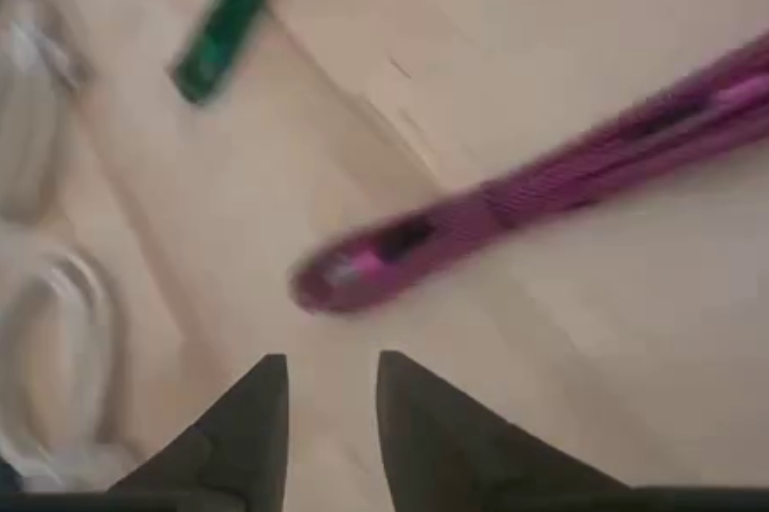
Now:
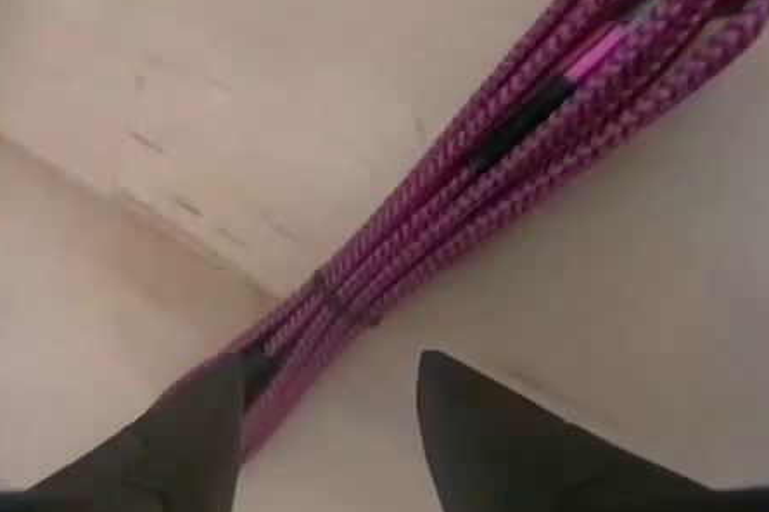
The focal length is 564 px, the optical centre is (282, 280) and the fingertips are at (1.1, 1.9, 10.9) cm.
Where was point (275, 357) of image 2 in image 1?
[424, 235]
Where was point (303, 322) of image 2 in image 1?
[456, 215]
